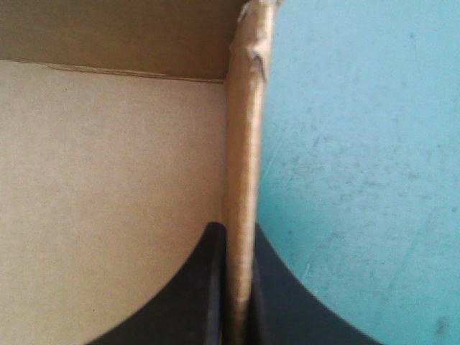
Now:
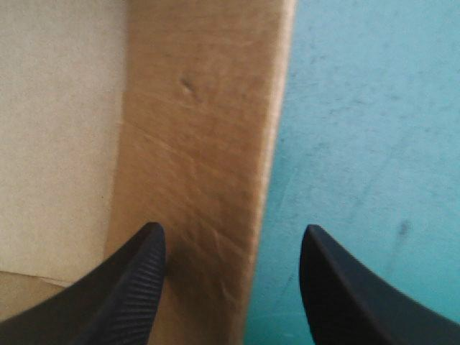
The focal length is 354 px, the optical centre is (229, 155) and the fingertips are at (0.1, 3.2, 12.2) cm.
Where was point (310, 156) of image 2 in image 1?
[323, 248]
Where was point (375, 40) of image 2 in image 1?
[383, 115]
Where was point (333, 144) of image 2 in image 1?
[348, 233]
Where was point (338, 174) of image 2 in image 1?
[357, 267]
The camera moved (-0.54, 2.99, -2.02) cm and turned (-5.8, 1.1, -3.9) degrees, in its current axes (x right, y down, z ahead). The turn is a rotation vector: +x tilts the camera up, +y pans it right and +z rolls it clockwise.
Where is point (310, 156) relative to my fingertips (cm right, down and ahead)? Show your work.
In image 1: (323, 248)
Lens distortion: small
With the camera's turn undone = (323, 248) rotated by (5.8, -1.1, 3.9) degrees = (309, 216)
Disparity in y = 216 - 156 = 60 px
Pixels from centre = 216 - 155 = 61 px
Depth = (focal length × move down - pixels from centre × move ahead) / disparity = (354 × 2.99 - 61 × (-2.02)) / 60 = (1058.46 - (-123.22)) / 60 = 1181.68 / 60 = 19.7 cm
Right of the camera = (x - centre x) × depth / focal length = (310 - 229) × 19.7 / 354 = 4.5 cm
Down from the camera = (y - centre y) × depth / focal length = (156 - 155) × 19.7 / 354 = 0.1 cm
From the fingertips = (right, down, depth) - fingertips = (4.5, 0.1, 19.7) - (0.1, 3.2, 12.2) = (4.4, -3.1, 7.5) cm
Is that point where the fingertips would close? no
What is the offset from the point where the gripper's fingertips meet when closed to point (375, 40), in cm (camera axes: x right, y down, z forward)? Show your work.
In image 1: (383, 115)
Lens distortion: small
With the camera's turn undone = (383, 115) rotated by (5.8, -1.1, 3.9) degrees = (381, 89)
Disparity in y = 89 - 40 = 49 px
Pixels from centre = 89 - 155 = -66 px
Depth = (focal length × move down - pixels from centre × move ahead) / disparity = (354 × 2.99 - (-66) × (-2.02)) / 49 = (1058.46 - 133.32) / 49 = 925.14 / 49 = 18.9 cm
Right of the camera = (x - centre x) × depth / focal length = (375 - 229) × 18.9 / 354 = 7.8 cm
Down from the camera = (y - centre y) × depth / focal length = (40 - 155) × 18.9 / 354 = -6.1 cm
From the fingertips = (right, down, depth) - fingertips = (7.8, -6.1, 18.9) - (0.1, 3.2, 12.2) = (7.7, -9.3, 6.7) cm
Is that point where the fingertips would close? no
